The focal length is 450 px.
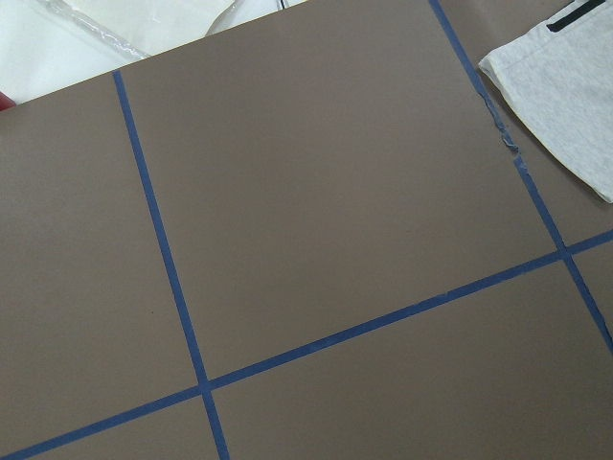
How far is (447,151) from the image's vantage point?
0.504 meters

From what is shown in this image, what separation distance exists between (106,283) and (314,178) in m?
0.260

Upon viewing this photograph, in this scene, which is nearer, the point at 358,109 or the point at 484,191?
the point at 484,191

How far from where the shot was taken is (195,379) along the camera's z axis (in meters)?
0.465

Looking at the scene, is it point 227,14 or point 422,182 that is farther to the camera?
point 227,14

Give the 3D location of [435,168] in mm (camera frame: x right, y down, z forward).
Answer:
(144, -72, 500)

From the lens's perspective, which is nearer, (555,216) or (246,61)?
(555,216)

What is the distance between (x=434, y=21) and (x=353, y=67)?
0.381 ft

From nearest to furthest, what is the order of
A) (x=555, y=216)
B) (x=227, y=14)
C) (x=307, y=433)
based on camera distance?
(x=307, y=433)
(x=555, y=216)
(x=227, y=14)

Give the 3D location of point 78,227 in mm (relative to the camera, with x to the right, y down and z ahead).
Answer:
(-264, -6, 514)

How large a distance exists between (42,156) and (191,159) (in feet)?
0.607

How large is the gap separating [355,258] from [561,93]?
12.02 inches

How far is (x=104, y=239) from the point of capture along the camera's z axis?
50.9cm

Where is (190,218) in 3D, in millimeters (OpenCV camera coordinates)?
(-133, -17, 508)

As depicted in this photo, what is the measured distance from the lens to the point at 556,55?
1.703ft

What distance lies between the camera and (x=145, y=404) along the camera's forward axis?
46.3cm

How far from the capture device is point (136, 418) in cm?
46.0

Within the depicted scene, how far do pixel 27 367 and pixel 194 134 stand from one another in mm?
317

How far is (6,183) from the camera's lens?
534 mm

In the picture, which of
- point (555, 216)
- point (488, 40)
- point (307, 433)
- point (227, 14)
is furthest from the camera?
point (227, 14)

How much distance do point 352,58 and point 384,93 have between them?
0.060 metres

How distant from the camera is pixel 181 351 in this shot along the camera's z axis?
47.3 centimetres

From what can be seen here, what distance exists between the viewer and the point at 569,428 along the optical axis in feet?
1.406
